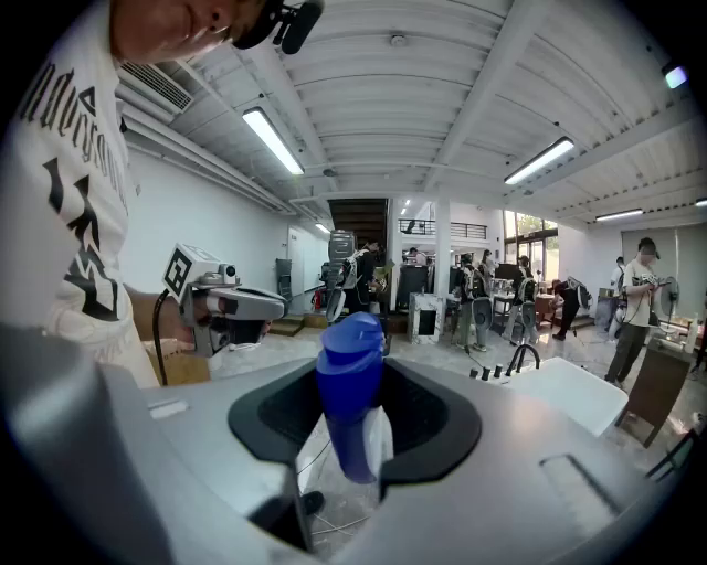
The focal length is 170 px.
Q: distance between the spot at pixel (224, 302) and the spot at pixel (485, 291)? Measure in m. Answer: 2.79
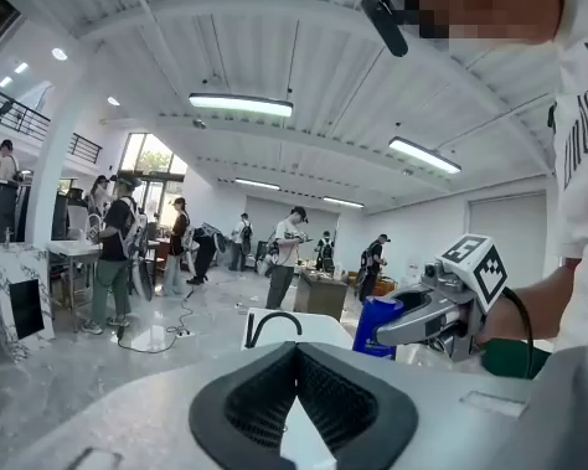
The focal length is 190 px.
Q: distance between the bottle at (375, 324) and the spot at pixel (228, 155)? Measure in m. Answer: 4.55
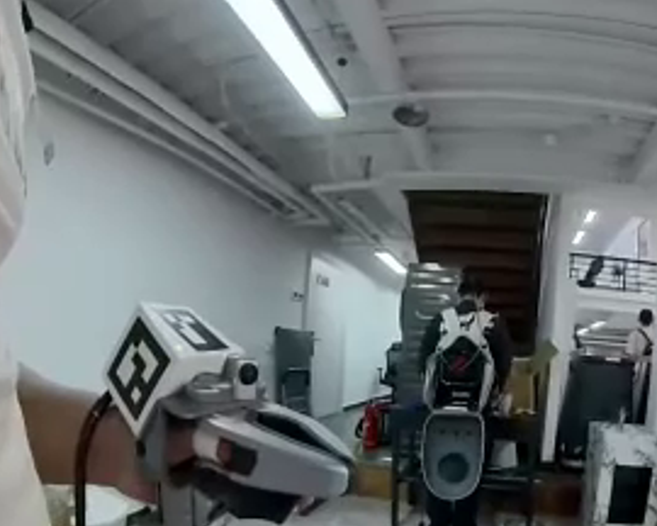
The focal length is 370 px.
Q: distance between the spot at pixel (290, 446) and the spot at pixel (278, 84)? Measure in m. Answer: 2.79
